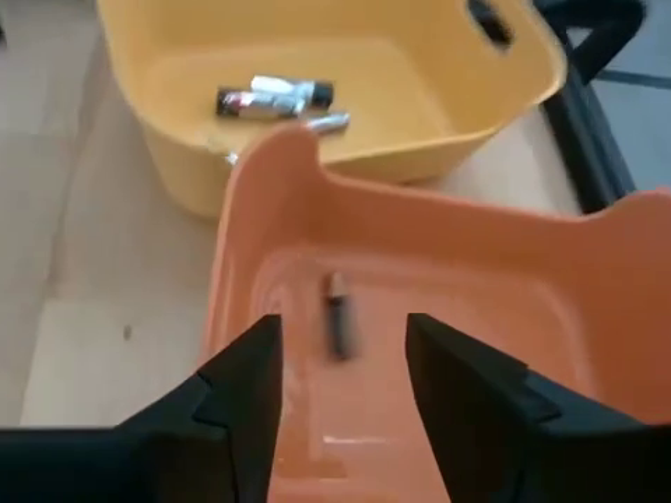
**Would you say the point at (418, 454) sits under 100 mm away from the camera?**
No.

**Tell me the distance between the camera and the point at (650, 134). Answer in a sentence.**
The estimated depth of the point at (650, 134) from the camera is 1787 mm.

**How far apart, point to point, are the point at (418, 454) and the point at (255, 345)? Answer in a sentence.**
The point at (418, 454) and the point at (255, 345) are 139 mm apart.

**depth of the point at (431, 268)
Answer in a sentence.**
From the viewpoint of this photo, the point at (431, 268) is 237 mm away.

